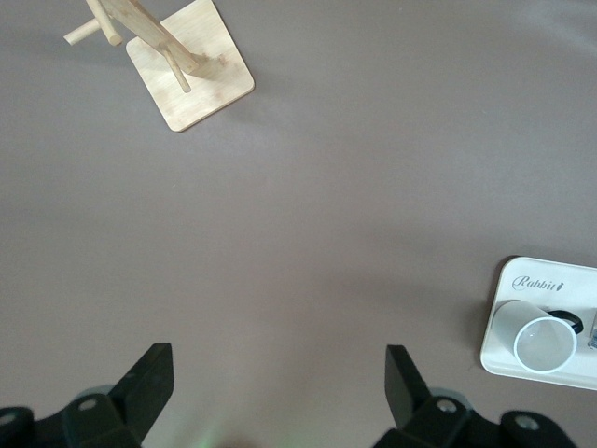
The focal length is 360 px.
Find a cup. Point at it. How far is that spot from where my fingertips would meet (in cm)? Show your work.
Where the fingertips would meet: at (278, 364), depth ≈ 16.4 cm
Cup: at (539, 340), depth ≈ 61.1 cm
Forward = object depth - fingertip depth = 61.1 - 16.4 = 44.7 cm
Right of the fingertips ≈ 41.7 cm
Down from the fingertips ≈ 12.9 cm
Total distance = √(forward² + right² + down²) = √(44.7² + 41.7² + 12.9²) = 62.5 cm
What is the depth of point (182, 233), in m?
0.638
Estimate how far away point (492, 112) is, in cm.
59.0
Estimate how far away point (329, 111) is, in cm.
59.8
